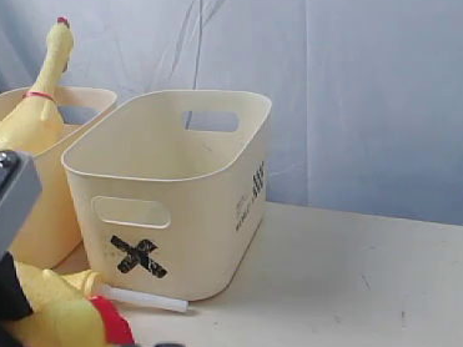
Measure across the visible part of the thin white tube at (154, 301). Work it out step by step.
True size ≈ 9.0 cm
Edge pixels: (103, 292), (187, 308)
Apparent size = √((187 − 103)² + (308 − 292)²) = 86 px
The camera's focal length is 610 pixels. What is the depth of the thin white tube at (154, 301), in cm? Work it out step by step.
Distance from the camera = focal length × true size ÷ apparent size = 610 × 9.0 ÷ 86 = 63.8 cm
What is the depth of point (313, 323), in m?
0.572
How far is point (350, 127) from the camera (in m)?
0.819
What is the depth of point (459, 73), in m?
0.723
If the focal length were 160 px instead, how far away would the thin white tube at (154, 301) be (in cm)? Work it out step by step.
Distance from the camera = focal length × true size ÷ apparent size = 160 × 9.0 ÷ 86 = 16.7 cm
